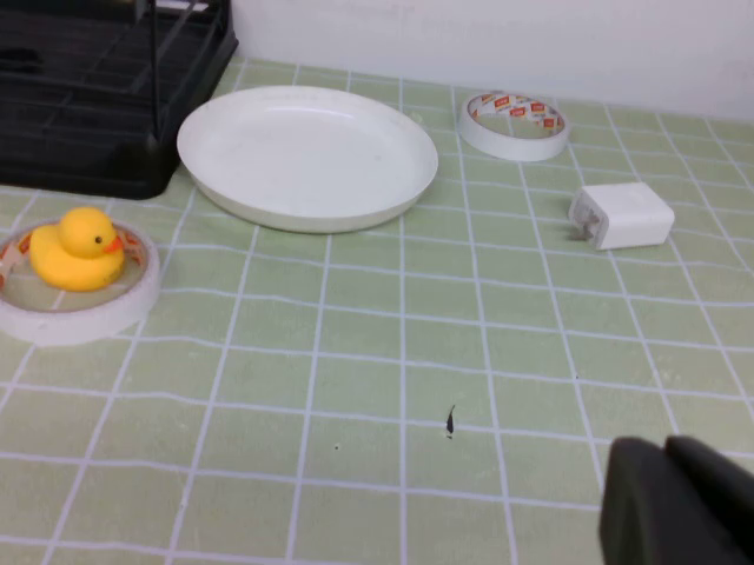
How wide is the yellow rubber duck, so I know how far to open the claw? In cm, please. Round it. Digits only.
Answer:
5
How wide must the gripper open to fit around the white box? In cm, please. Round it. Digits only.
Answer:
5
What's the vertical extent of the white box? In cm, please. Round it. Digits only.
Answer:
3
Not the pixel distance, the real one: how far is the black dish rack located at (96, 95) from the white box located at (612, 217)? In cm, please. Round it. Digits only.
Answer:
38
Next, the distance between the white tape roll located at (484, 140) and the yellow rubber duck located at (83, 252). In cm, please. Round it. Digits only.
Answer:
33
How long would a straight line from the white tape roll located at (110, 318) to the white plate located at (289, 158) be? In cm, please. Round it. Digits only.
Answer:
21
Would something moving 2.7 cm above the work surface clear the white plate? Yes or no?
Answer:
yes
